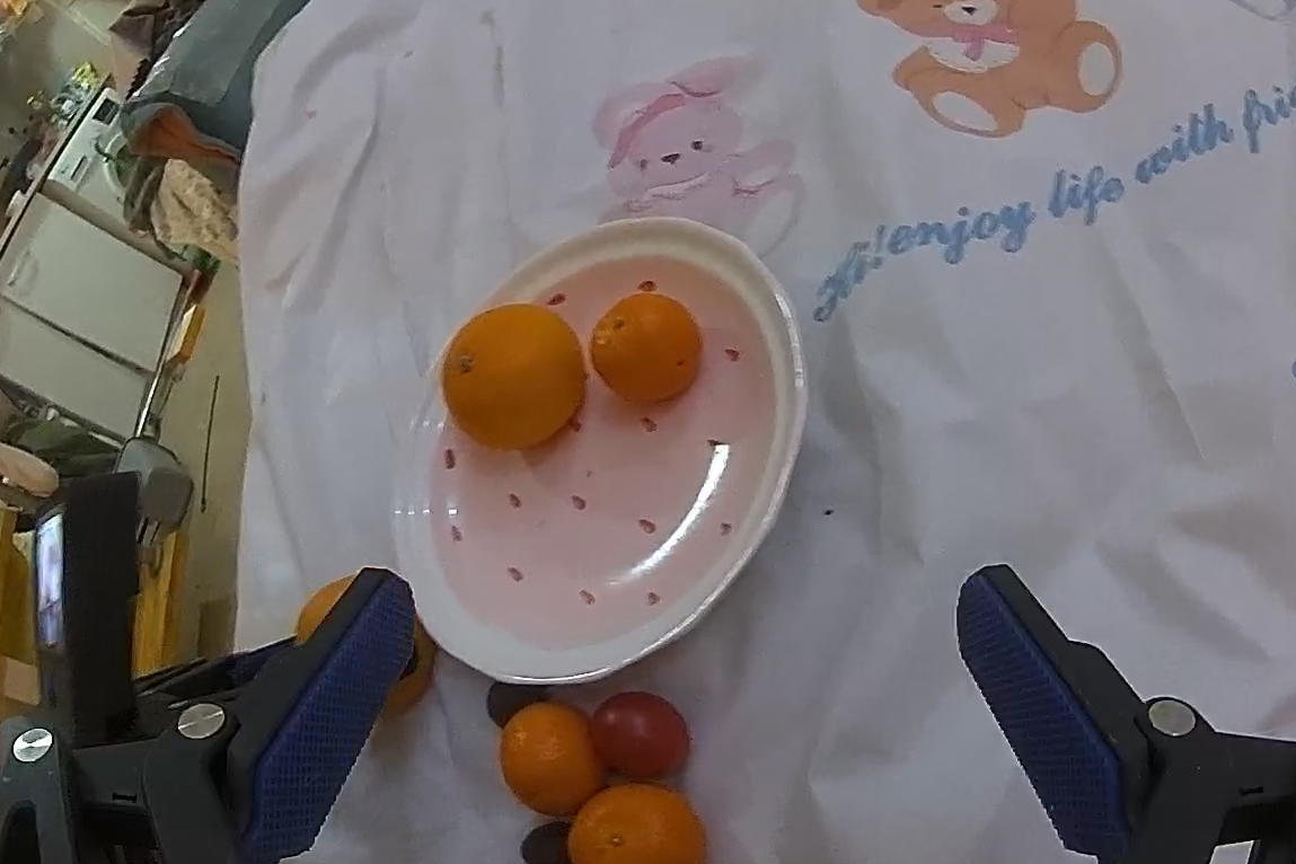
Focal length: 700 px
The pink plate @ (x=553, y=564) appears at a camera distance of 27.5 cm.
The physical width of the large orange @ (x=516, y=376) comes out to 6.0 cm.
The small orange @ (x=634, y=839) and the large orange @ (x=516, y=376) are 17.9 cm apart.
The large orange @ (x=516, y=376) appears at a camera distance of 27.4 cm.
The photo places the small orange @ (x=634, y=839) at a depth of 18.1 cm.
